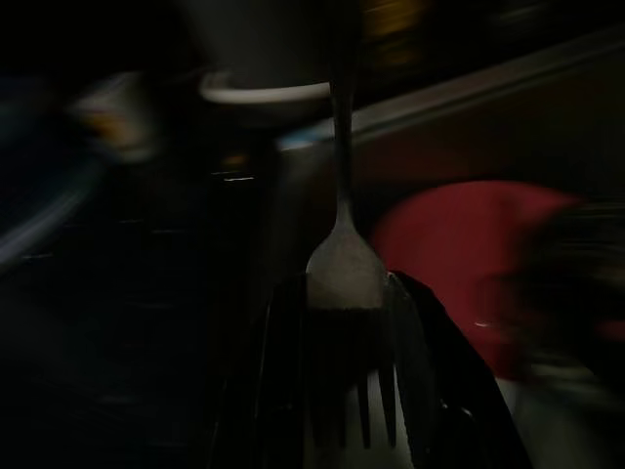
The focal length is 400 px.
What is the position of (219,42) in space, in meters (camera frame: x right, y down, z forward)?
(-0.077, -0.157, 0.327)

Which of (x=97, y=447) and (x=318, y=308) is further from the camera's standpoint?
(x=97, y=447)

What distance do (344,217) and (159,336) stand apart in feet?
0.464

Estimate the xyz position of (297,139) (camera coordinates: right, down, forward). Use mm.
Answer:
(-12, -81, 350)

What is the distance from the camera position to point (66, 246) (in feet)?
1.100

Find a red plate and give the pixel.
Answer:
(459, 239)

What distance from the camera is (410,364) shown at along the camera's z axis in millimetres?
83

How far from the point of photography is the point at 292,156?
33.2 cm

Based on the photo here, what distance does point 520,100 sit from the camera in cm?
32.9

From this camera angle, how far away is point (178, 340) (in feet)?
0.655

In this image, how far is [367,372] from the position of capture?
102 millimetres

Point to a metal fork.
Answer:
[343,186]

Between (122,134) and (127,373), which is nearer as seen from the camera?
(127,373)

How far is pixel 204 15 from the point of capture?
0.315 meters

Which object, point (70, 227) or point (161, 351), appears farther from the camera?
point (70, 227)

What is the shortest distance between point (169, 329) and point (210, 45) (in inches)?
9.64

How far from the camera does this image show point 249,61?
1.076ft

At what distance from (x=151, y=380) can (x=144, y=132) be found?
0.971 feet
